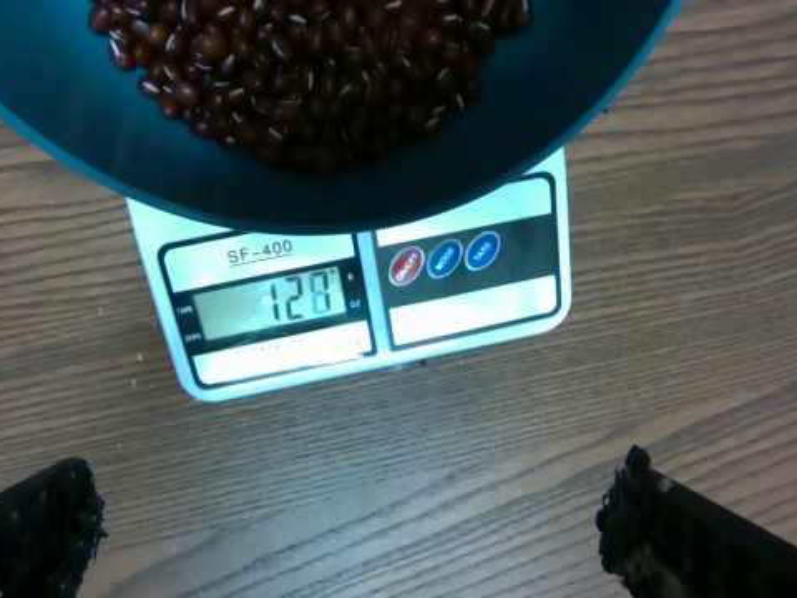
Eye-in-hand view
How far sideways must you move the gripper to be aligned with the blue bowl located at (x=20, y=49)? 7.4 centimeters to the left
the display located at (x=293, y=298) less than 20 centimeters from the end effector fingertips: yes
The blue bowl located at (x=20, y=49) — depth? 11.6 centimeters
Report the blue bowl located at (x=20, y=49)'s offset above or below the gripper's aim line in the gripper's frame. 7.0 centimeters up
